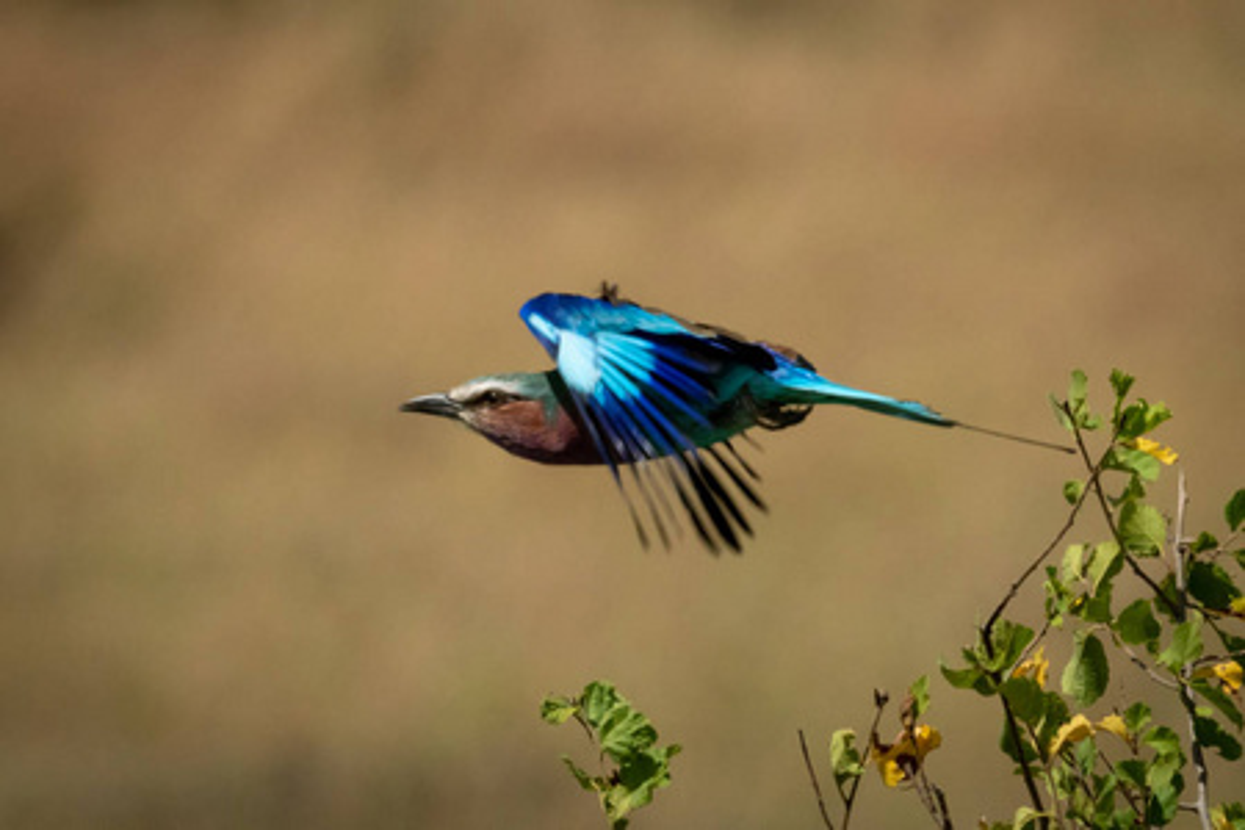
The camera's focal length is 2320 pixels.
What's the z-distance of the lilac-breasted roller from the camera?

approximately 4.1 ft

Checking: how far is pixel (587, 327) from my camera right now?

approximately 4.3 ft

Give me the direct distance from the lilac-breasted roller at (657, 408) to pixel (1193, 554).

approximately 1.0 ft

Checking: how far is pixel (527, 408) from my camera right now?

approximately 4.2 ft

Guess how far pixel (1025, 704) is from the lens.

approximately 3.9 ft

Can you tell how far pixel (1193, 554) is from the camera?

approximately 4.0 ft

